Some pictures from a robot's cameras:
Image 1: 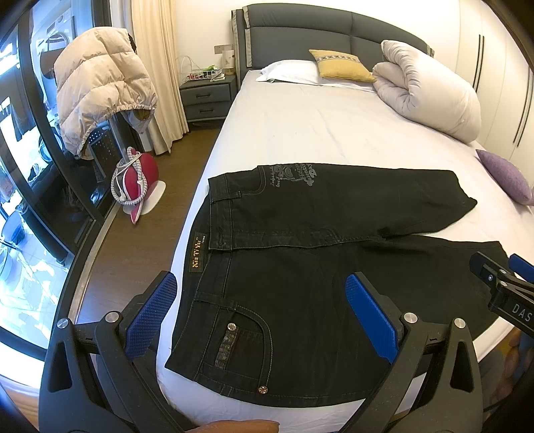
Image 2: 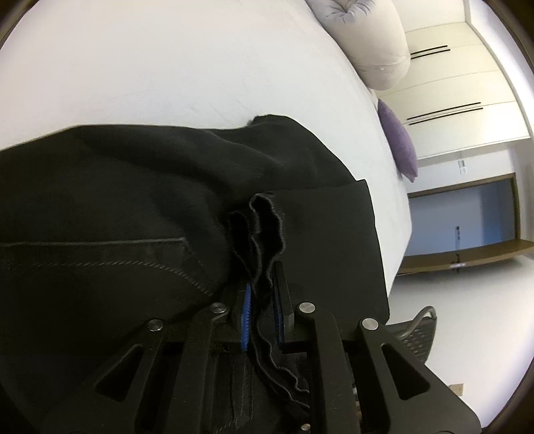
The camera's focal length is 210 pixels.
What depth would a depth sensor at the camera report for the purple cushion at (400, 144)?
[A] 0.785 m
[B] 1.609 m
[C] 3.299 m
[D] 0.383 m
A
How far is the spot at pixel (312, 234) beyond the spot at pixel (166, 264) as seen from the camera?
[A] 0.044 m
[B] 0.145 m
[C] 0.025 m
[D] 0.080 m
D
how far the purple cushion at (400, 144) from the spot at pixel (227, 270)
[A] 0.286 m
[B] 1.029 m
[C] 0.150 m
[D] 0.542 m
B
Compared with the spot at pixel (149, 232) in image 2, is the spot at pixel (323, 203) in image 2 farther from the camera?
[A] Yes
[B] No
A
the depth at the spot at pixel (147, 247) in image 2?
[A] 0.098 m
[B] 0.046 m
A
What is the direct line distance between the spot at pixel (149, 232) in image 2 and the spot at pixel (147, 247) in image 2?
0.008 m
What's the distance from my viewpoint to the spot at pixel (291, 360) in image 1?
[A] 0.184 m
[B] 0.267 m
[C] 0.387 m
A
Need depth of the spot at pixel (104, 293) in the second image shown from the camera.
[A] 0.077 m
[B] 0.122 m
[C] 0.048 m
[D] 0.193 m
A
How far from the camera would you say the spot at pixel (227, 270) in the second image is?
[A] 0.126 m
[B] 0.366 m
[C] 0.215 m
A
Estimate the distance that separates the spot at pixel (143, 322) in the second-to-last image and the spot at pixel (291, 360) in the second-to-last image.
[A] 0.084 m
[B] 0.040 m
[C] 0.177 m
C
